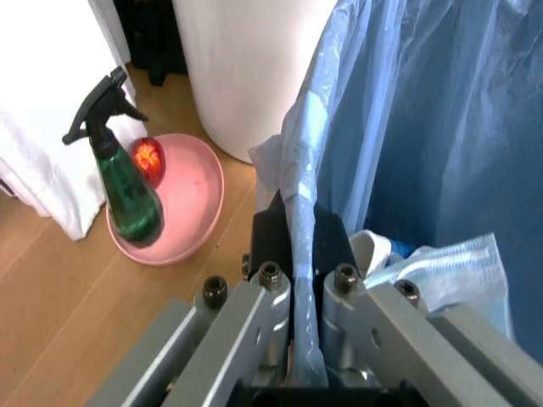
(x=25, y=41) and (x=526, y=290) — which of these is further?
(x=25, y=41)

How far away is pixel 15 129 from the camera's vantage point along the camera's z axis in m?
0.363

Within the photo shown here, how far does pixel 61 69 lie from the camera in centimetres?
37.3

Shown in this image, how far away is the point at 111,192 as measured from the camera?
409 mm

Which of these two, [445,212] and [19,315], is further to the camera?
[19,315]

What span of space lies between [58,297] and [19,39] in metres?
0.290

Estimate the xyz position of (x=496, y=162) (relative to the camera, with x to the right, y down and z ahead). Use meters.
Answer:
(0.167, -0.022, 0.201)

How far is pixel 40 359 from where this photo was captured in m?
0.410

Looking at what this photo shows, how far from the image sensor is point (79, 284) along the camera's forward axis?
45.7 cm

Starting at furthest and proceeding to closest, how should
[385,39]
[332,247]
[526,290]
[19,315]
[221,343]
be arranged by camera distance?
1. [19,315]
2. [526,290]
3. [385,39]
4. [332,247]
5. [221,343]

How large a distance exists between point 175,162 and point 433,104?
45.3 centimetres

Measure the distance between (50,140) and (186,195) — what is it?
20.8 cm

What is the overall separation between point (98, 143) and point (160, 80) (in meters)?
0.339

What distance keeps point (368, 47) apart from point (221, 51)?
0.293 metres

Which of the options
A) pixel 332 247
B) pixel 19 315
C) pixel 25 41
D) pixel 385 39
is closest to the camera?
pixel 332 247

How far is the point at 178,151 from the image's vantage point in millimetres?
547

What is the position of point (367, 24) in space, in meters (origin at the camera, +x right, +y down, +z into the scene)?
(0.057, -0.078, 0.160)

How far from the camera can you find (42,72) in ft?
1.177

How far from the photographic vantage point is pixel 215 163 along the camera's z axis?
535 mm

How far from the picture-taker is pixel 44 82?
1.198 ft

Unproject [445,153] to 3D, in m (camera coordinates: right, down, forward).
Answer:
(0.139, -0.030, 0.216)

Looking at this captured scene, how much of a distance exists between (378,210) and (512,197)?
0.103 m

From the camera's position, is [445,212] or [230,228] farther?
[230,228]
